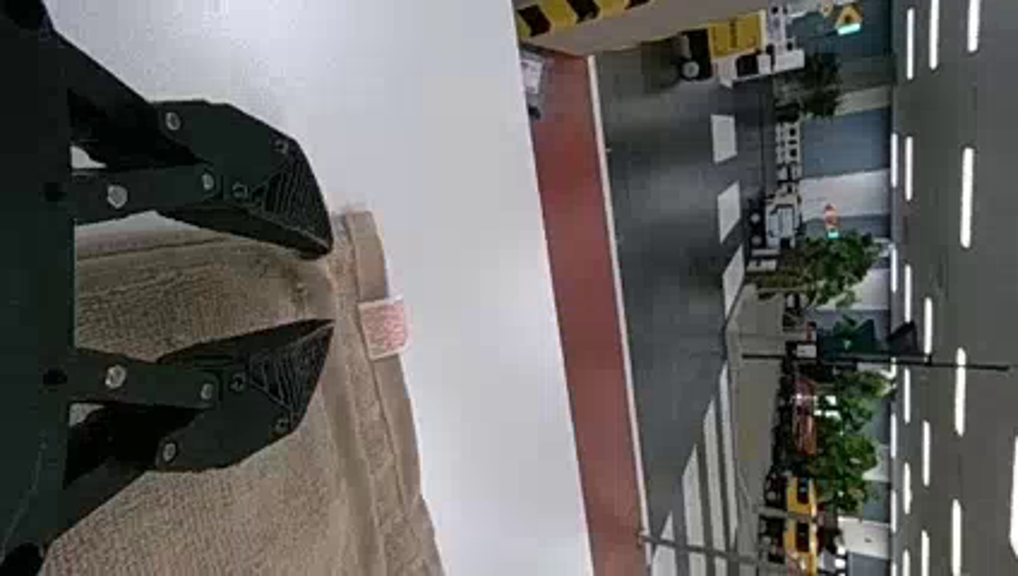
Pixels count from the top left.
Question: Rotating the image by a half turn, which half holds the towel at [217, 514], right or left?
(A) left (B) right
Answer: B

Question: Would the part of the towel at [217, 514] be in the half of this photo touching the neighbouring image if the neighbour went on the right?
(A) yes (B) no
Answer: B

